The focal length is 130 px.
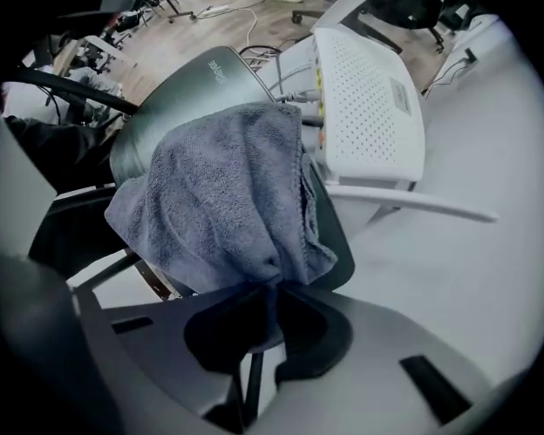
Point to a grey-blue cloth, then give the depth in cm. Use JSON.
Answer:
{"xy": [221, 189], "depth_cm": 8.8}

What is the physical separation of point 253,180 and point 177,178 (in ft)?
0.198

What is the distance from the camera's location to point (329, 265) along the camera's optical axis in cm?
10.7

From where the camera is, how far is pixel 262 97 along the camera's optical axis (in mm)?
75

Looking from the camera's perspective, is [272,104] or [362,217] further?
[362,217]

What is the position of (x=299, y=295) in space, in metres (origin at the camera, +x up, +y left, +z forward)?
(-0.050, -0.017, 0.076)

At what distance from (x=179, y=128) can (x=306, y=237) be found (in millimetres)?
138

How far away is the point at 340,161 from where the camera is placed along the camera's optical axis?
3.73 inches

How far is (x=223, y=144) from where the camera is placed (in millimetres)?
85

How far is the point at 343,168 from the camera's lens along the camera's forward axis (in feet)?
0.315

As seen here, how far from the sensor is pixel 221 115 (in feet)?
0.269

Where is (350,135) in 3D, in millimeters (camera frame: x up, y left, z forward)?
(66, -64, 88)

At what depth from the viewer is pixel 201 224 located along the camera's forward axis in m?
0.094

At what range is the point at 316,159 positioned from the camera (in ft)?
0.376

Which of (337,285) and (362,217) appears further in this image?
(362,217)

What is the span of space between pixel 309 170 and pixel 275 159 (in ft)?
0.098

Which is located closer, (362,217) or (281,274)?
(281,274)

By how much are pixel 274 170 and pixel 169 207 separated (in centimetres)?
9.0
